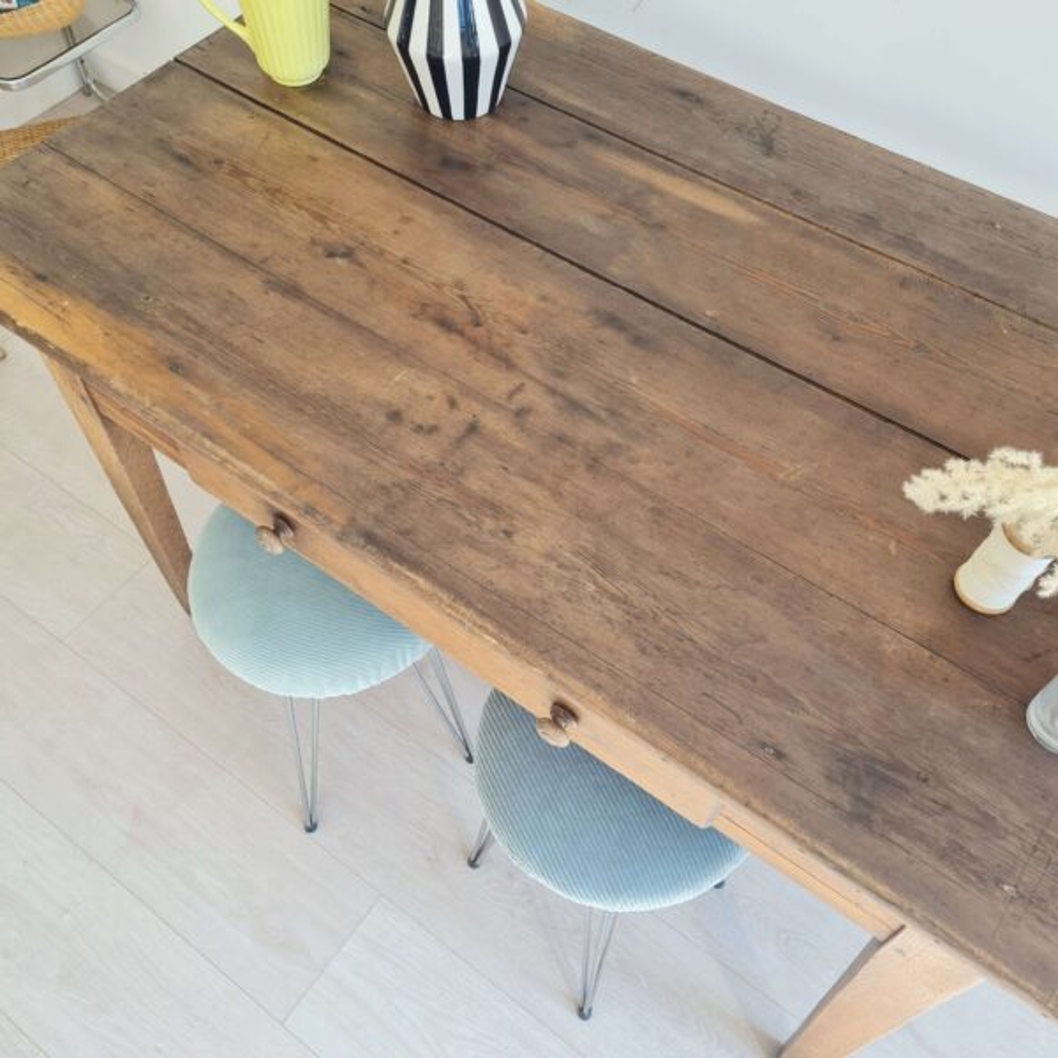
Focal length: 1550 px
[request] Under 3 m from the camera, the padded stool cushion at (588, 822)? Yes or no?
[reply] Yes.
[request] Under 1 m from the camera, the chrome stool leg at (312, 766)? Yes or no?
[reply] No.
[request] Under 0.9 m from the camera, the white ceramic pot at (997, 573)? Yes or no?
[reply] No.
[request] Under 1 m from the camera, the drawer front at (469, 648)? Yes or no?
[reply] No.
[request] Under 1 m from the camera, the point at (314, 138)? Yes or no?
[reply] No.
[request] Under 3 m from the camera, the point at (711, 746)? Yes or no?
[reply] Yes.
